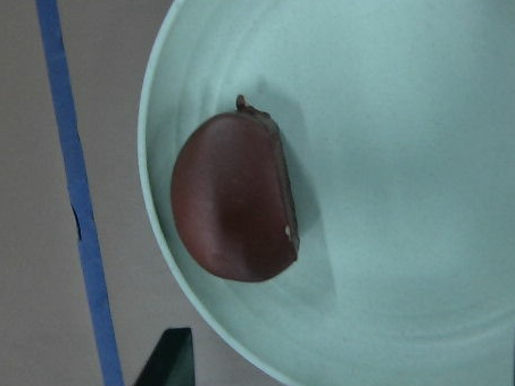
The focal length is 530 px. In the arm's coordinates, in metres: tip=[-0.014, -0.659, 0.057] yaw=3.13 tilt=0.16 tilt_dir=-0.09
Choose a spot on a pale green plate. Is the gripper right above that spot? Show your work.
Pale green plate: at (455, 103)
Going straight down, the gripper lands at: (361, 280)
Gap right in the picture ≈ 0.035 m
Gap up in the picture ≈ 0.070 m
Picture right, in the arm's axes = (cos(yaw), sin(yaw)) = (cos(3.13), sin(3.13)) = (-1.000, 0.012)
Picture up, in the arm's axes = (-sin(yaw), cos(yaw)) = (-0.012, -1.000)
Move = gap right × picture right + gap up × picture up = 0.035 × (-1.000, 0.012) + 0.070 × (-0.012, -1.000) = (-0.036, -0.070) m
Goal = tip + move = (-0.014, -0.659) + (-0.036, -0.070) = (-0.050, -0.729) m
Distance to move = √((-0.036)² + (-0.070)²) = 0.079 m
Lined up (within 0.02 m)? 0.079 ≥ 0.02, so no
